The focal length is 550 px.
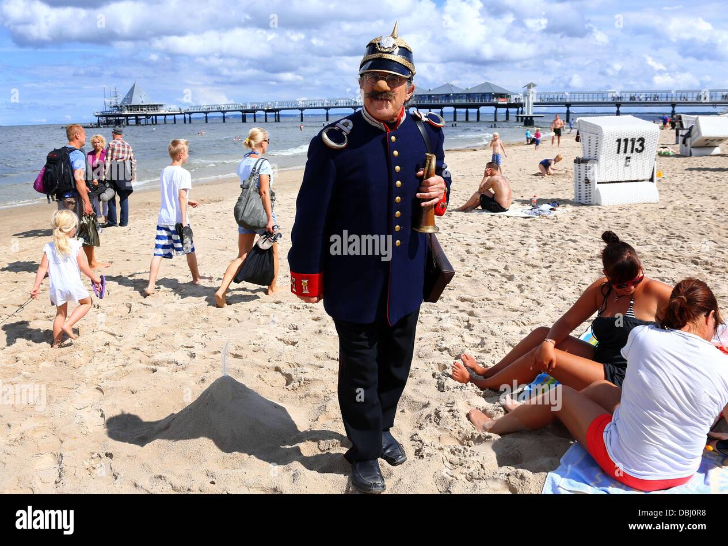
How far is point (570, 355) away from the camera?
3318mm

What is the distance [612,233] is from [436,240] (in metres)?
1.36

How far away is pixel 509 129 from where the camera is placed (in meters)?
62.3

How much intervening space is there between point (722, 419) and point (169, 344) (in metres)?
3.98

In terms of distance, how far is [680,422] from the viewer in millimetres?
2454

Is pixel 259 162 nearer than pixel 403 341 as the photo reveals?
No

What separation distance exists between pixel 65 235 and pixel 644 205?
9515 mm

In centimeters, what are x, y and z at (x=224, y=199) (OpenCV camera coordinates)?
(-355, -188, 1399)

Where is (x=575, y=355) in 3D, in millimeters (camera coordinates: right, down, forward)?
(1327, 517, 3465)

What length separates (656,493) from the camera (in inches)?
101

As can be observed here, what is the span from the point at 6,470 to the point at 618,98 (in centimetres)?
8358

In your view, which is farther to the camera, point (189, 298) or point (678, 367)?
point (189, 298)

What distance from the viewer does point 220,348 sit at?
4.55 metres

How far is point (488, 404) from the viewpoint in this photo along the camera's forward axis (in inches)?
141

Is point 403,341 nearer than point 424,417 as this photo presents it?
Yes

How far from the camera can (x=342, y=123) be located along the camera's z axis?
2540 millimetres

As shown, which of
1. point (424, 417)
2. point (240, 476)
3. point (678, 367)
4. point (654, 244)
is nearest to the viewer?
point (678, 367)

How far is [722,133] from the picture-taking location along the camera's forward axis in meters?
17.5

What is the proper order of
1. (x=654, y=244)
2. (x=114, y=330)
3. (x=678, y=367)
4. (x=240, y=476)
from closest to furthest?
(x=678, y=367) → (x=240, y=476) → (x=114, y=330) → (x=654, y=244)

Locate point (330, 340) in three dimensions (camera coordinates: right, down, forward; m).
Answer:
(-0.29, 0.57, 4.64)

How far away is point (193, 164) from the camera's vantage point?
26187 millimetres

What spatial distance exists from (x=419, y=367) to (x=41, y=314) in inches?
154

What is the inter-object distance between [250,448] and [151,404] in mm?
1000
